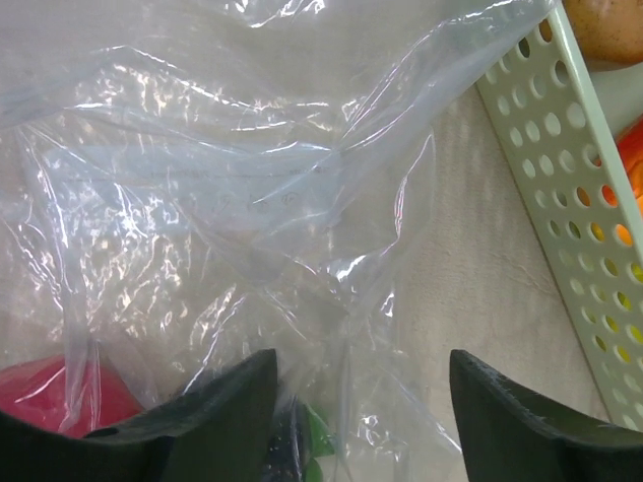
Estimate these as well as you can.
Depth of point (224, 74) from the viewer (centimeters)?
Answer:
about 20.2 cm
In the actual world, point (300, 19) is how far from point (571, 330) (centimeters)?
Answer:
about 20.2 cm
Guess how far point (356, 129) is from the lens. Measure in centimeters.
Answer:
about 20.5 cm
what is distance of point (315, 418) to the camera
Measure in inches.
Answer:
about 7.2 in
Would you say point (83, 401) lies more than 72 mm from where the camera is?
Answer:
yes
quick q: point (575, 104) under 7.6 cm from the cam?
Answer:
no
